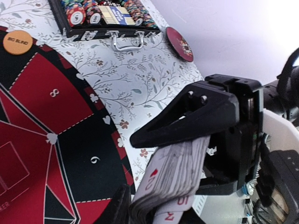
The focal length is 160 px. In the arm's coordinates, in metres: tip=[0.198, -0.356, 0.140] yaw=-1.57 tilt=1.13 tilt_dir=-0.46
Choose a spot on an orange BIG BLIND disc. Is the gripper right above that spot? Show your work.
Orange BIG BLIND disc: pixel (17, 42)
Where the gripper would land: (148, 190)
Offset right in the image: about -0.149 m
Offset up in the image: about 0.170 m
Image right, in the arm's axes = (cos(yaw), sin(yaw)) = (cos(-1.57), sin(-1.57)) = (0.001, -1.000)
Image up, in the arm's axes = (-sin(yaw), cos(yaw)) = (1.000, 0.001)
Move = offset right * image right + offset up * image up = -0.149 * (0.001, -1.000) + 0.170 * (1.000, 0.001) = (0.170, 0.149) m
Target = tip + move = (0.198, -0.356) + (0.170, 0.149) = (0.368, -0.207) m
Distance to move = sqrt(0.170^2 + 0.149^2) = 0.226 m
Lined up (within 0.02 m)? 0.226 >= 0.02, so no
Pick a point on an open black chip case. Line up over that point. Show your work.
Open black chip case: pixel (103, 14)
Where the gripper would land: (148, 190)
Offset right in the image: about -0.038 m
Offset up in the image: about 0.323 m
Image right, in the arm's axes = (cos(yaw), sin(yaw)) = (cos(-1.57), sin(-1.57)) = (0.001, -1.000)
Image up, in the arm's axes = (-sin(yaw), cos(yaw)) = (1.000, 0.001)
Move = offset right * image right + offset up * image up = -0.038 * (0.001, -1.000) + 0.323 * (1.000, 0.001) = (0.323, 0.038) m
Target = tip + move = (0.198, -0.356) + (0.323, 0.038) = (0.521, -0.318) m
Distance to move = sqrt(0.323^2 + 0.038^2) = 0.325 m
Lined up already (within 0.02 m)? 0.325 >= 0.02, so no
